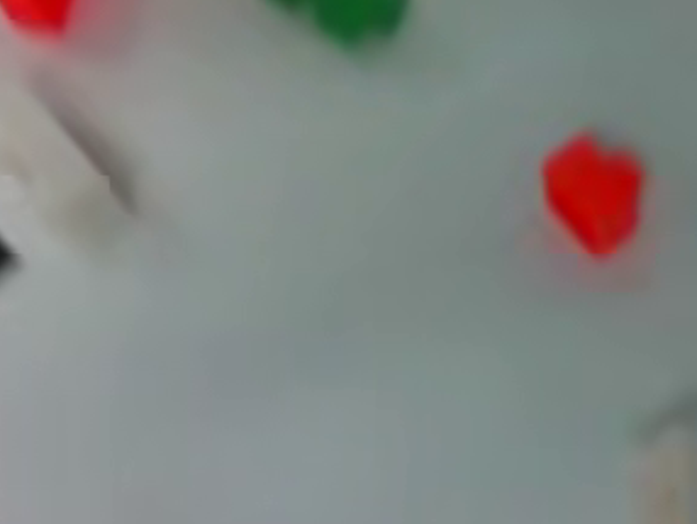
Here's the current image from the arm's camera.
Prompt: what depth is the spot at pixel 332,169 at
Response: about 28.8 centimetres

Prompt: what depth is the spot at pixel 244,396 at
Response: about 27.4 centimetres

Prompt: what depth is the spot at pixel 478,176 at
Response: about 28.2 centimetres

